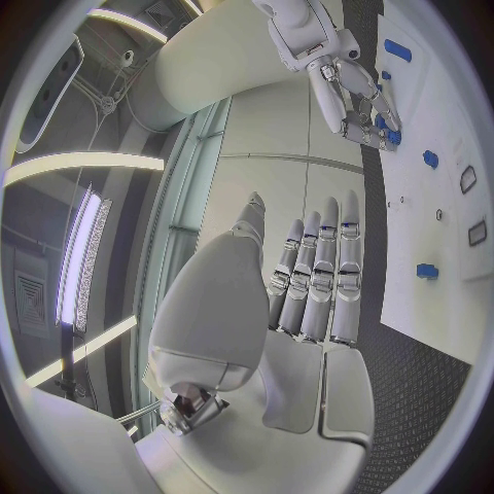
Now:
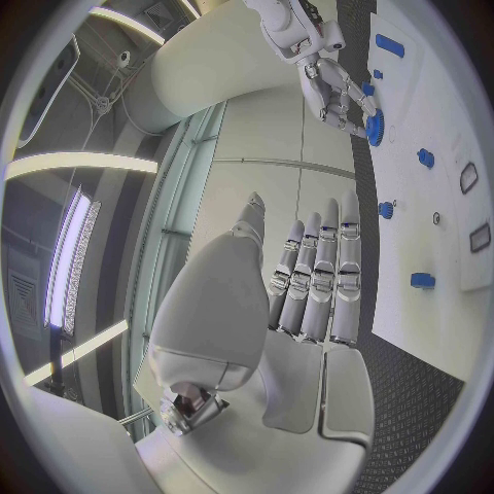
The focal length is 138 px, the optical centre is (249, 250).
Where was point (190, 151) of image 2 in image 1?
[196, 148]
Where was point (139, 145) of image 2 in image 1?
[145, 143]
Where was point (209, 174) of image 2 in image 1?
[216, 170]
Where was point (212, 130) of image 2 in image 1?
[217, 125]
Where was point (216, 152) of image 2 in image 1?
[222, 148]
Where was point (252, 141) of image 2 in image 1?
[259, 136]
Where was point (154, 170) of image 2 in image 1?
[161, 167]
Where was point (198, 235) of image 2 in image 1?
[206, 230]
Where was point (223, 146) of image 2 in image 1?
[229, 142]
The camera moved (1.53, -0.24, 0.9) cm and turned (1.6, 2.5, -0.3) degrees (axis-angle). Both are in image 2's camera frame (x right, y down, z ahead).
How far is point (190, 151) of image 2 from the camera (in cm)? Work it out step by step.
In image 1: (196, 148)
Lens distortion: too large to triangulate
Depth ≈ 175.9 cm
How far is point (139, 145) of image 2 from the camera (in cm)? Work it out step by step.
In image 1: (145, 143)
Lens distortion: too large to triangulate
Depth ≈ 125.8 cm
